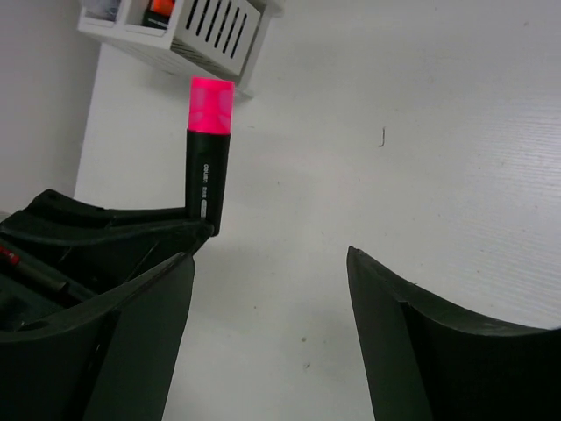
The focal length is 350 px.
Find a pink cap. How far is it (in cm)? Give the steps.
Location: (211, 105)
Edge pixels: (208, 133), (213, 79)
Span in pixels = sqrt((213 - 208)^2 + (133 - 79)^2) = 54 px
Actual span ≈ 3.3 cm
Depth = focal length * actual span / span in pixels = 350 * 3.3 / 54 = 21.4 cm
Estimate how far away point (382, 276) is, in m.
0.107
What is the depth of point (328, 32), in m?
0.374
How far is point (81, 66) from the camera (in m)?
0.670
